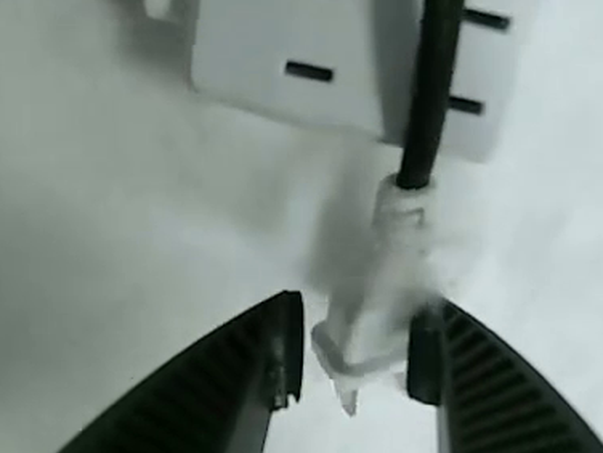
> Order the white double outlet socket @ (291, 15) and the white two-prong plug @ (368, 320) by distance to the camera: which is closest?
white double outlet socket
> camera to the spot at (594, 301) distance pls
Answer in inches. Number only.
5
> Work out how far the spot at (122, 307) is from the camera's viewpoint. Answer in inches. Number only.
6
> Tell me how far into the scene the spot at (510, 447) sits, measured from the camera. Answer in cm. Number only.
9
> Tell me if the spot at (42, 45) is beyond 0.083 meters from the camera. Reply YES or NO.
YES.
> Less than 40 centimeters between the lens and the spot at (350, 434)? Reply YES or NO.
YES.
